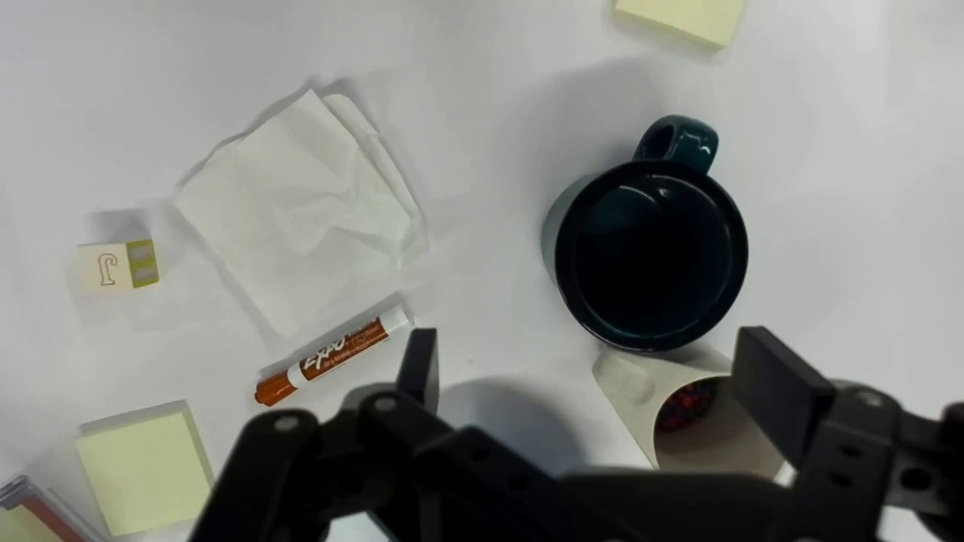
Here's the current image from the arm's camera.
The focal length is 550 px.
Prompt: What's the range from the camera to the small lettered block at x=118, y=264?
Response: 13.7 inches

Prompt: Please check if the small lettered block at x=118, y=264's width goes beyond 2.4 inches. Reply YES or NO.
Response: NO

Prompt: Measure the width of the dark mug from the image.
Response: 4.0 inches

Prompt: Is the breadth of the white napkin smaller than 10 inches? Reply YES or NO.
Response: YES

